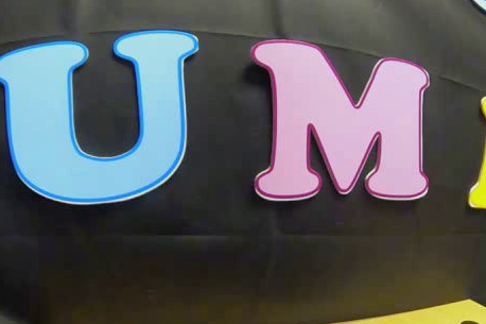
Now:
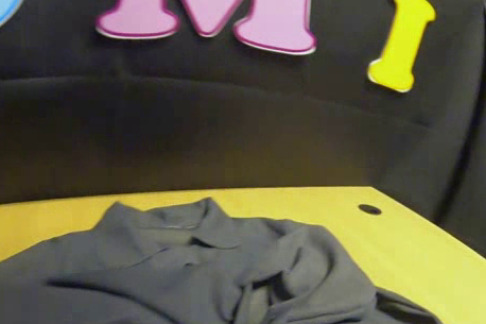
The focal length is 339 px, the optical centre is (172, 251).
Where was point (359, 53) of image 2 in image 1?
[461, 182]
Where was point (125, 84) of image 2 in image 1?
[276, 239]
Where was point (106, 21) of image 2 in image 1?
[262, 183]
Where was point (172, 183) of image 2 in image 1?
[303, 319]
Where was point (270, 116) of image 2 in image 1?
[390, 256]
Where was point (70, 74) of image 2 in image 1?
[229, 230]
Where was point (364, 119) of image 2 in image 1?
[464, 239]
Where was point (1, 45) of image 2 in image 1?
[164, 195]
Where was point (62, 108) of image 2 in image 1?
[219, 260]
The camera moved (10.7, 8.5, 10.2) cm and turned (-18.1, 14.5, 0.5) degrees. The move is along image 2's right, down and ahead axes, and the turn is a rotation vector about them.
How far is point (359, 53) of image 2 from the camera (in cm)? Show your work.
Match in image 1: (461, 182)
Lens distortion: too large to triangulate
Estimated depth ≈ 45.7 cm
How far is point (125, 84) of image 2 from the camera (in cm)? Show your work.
Match in image 1: (276, 239)
Lens distortion: too large to triangulate
Estimated depth ≈ 46.2 cm
